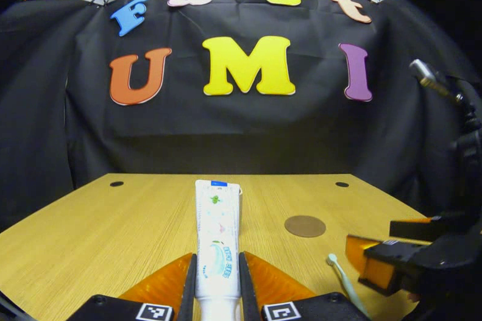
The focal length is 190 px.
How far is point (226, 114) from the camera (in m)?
0.640
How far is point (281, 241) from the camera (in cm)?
32.2
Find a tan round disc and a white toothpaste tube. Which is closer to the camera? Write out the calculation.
Tan round disc: at (303, 225), depth ≈ 36.7 cm
White toothpaste tube: at (217, 292), depth ≈ 9.8 cm
Compare the depths: 9.8 < 36.7
Closer to the camera: white toothpaste tube
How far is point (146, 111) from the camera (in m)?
0.664
